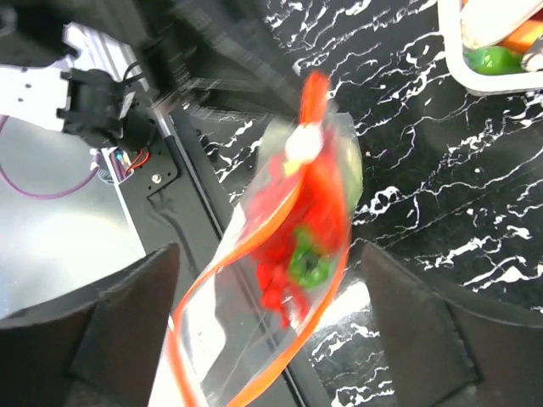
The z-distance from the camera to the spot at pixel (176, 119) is 20.8 in.
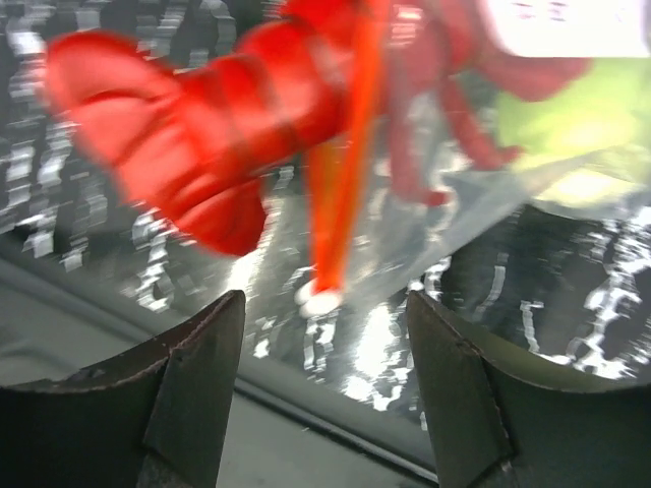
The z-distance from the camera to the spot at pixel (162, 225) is 13.4 in.
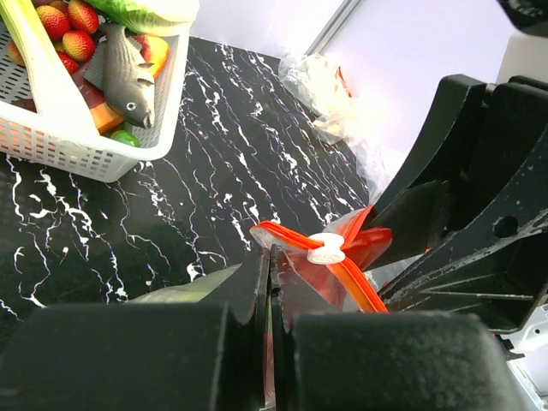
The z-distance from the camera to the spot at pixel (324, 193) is 26.8 in.
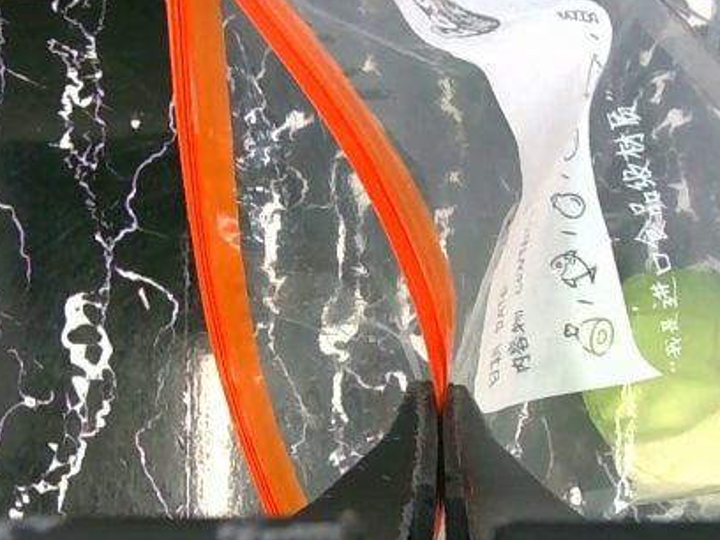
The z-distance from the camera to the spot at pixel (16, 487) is 14.3 in.
